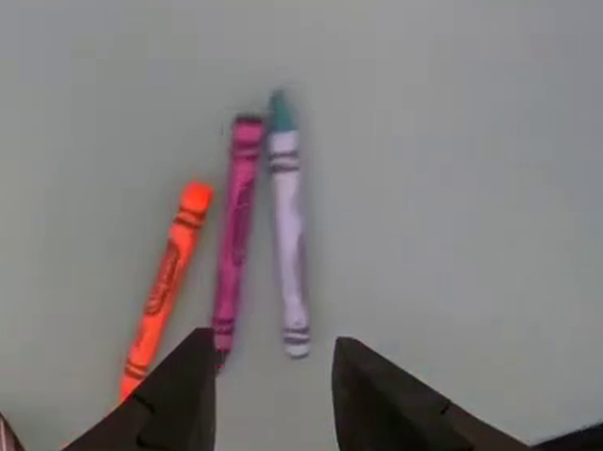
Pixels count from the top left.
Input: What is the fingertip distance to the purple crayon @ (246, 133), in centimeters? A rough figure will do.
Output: approx 7 cm
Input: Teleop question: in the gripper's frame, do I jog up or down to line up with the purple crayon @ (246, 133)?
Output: In the gripper's own frame, pointing straight at the purple crayon @ (246, 133) requires the gripper to move up.
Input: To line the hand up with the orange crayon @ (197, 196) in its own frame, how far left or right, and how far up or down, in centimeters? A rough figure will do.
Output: It's 2 cm to the left and 2 cm up in the gripper's frame.
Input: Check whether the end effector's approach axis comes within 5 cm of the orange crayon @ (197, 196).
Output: Yes.
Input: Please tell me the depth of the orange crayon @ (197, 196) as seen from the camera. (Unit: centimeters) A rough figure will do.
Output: It's about 16 cm away.
